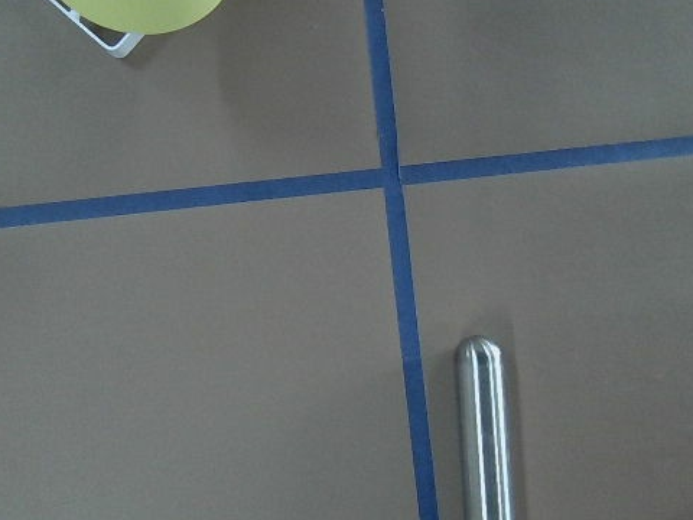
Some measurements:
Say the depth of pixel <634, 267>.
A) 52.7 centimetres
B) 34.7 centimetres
B
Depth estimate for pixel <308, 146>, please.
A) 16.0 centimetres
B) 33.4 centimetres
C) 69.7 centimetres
B
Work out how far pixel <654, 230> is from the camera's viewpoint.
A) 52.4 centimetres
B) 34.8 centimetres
B
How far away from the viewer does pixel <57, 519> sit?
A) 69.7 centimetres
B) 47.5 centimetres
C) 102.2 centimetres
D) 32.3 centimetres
D
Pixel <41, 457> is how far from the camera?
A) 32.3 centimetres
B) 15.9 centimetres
A
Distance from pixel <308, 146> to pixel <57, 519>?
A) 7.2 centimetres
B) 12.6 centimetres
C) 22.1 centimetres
C
